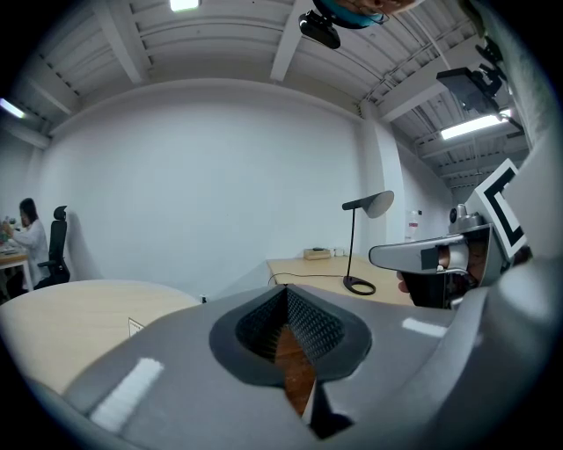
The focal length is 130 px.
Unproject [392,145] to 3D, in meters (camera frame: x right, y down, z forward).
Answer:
(1.639, -1.143, 1.454)

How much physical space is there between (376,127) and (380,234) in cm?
147.7

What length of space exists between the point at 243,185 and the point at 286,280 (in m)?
0.852

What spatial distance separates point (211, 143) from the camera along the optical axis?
102.7cm

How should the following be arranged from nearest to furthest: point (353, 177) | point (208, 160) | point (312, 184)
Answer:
point (208, 160) < point (312, 184) < point (353, 177)

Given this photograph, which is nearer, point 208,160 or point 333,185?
point 208,160

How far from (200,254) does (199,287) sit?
0.311 m

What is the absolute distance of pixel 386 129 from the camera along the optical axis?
1.443m

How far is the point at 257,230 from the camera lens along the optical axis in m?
1.152

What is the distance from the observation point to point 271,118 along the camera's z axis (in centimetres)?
118.1

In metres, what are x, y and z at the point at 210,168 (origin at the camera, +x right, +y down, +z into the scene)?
(-0.617, -0.475, 1.033)

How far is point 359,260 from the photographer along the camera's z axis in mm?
1115

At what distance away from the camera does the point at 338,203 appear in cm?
140.0

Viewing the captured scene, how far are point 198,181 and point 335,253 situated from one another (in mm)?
1465

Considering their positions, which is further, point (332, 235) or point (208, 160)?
point (332, 235)

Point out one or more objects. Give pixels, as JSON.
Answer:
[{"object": "card stand", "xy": [134, 327]}]

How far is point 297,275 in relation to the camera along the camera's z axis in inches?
32.20

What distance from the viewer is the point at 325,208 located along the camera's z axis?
4.424 ft
